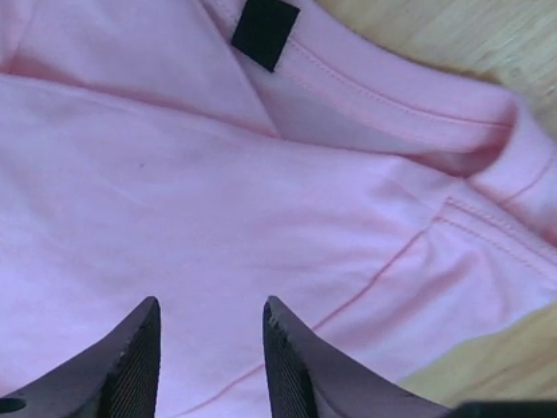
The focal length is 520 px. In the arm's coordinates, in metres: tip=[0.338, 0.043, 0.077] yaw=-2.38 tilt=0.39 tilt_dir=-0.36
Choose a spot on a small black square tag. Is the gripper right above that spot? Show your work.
Small black square tag: pixel (268, 19)
Where the gripper would land: (241, 223)
Gap right in the picture ≈ 0.008 m
Gap up in the picture ≈ 0.074 m
Picture right, in the arm's axes = (cos(yaw), sin(yaw)) = (cos(-2.38), sin(-2.38)) = (-0.724, -0.690)
Picture up, in the arm's axes = (-sin(yaw), cos(yaw)) = (0.690, -0.724)
Move = gap right × picture right + gap up × picture up = 0.008 × (-0.724, -0.690) + 0.074 × (0.690, -0.724) = (0.045, -0.059) m
Target = tip + move = (0.338, 0.043) + (0.045, -0.059) = (0.383, -0.016) m
Length of the move = √(0.045² + (-0.059)²) = 0.074 m
Lined up (within 0.02 m)? 0.074 ≥ 0.02, so no
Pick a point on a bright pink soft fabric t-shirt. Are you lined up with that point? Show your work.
Bright pink soft fabric t-shirt: pixel (71, 150)
Where the gripper would land: (241, 223)
Gap right in the picture ≈ -0.064 m
Gap up in the picture ≈ 0.027 m
Picture right, in the arm's axes = (cos(yaw), sin(yaw)) = (cos(-2.38), sin(-2.38)) = (-0.724, -0.690)
Picture up, in the arm's axes = (-sin(yaw), cos(yaw)) = (0.690, -0.724)
Move = gap right × picture right + gap up × picture up = -0.064 × (-0.724, -0.690) + 0.027 × (0.690, -0.724) = (0.065, 0.025) m
Target = tip + move = (0.338, 0.043) + (0.065, 0.025) = (0.403, 0.068) m
Length of the move = √(0.065² + 0.025²) = 0.070 m
Lined up (within 0.02 m)? 0.070 ≥ 0.02, so no
